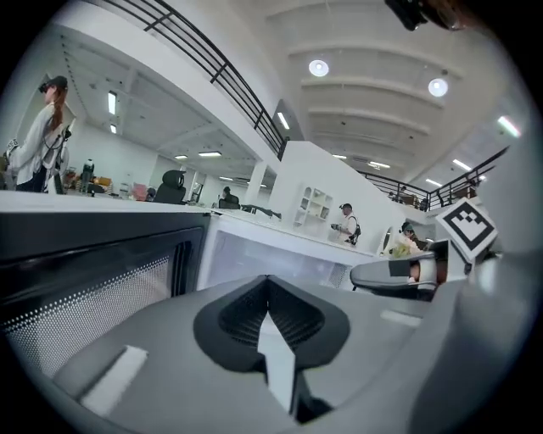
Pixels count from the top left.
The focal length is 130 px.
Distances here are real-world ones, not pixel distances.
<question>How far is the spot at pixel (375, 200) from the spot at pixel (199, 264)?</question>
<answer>3.85 m.</answer>
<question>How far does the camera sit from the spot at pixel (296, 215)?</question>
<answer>3.04 m.</answer>
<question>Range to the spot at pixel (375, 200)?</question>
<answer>2.73 m.</answer>
